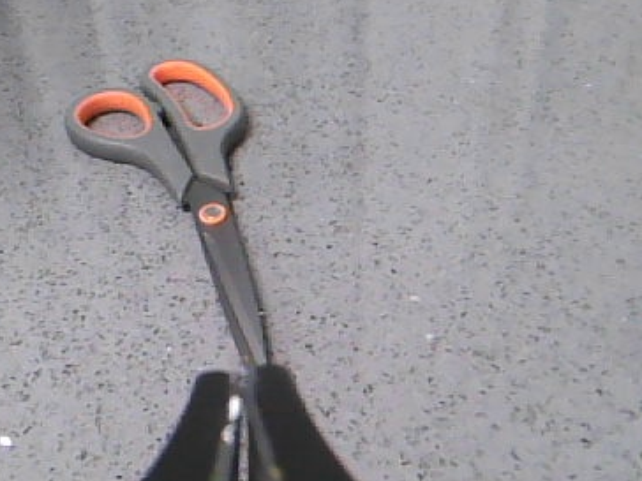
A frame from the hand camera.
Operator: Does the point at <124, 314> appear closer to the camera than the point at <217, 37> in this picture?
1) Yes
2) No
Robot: 1)
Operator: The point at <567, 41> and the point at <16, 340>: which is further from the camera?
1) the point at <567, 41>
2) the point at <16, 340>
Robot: 1)
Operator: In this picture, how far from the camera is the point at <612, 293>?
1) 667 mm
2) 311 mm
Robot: 2)
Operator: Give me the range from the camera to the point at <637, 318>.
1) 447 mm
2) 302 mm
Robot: 2)
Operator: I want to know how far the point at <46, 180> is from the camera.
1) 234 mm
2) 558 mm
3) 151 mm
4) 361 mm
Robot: 4)
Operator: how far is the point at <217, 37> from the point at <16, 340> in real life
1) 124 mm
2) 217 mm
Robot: 2)
